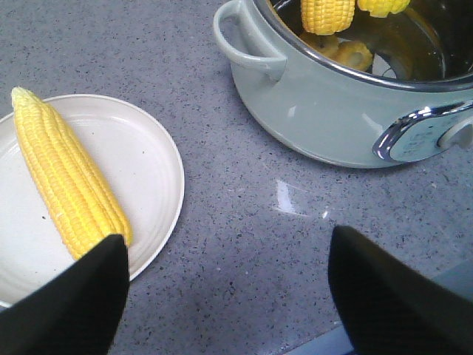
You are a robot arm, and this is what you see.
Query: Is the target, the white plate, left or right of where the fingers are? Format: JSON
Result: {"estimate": "left"}
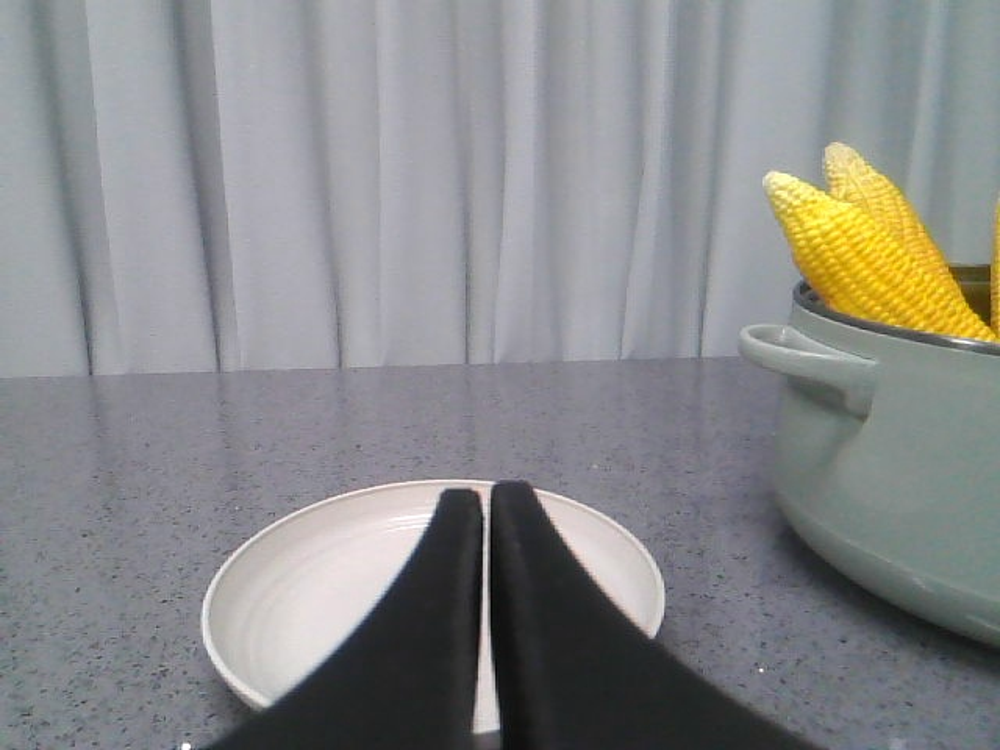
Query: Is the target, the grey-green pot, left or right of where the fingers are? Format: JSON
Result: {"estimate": "right"}
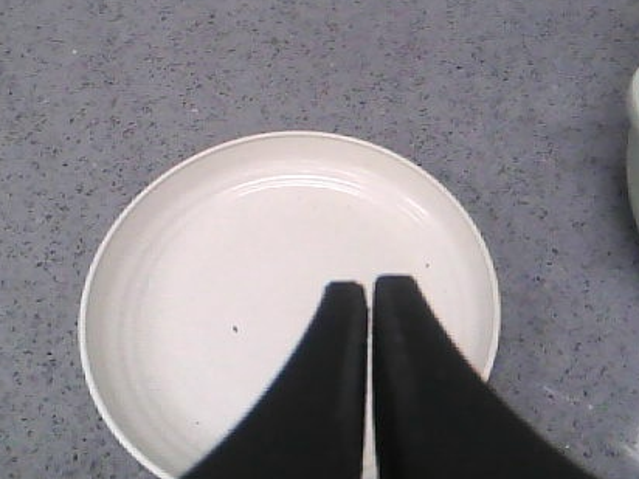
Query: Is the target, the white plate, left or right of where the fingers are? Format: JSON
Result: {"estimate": "left"}
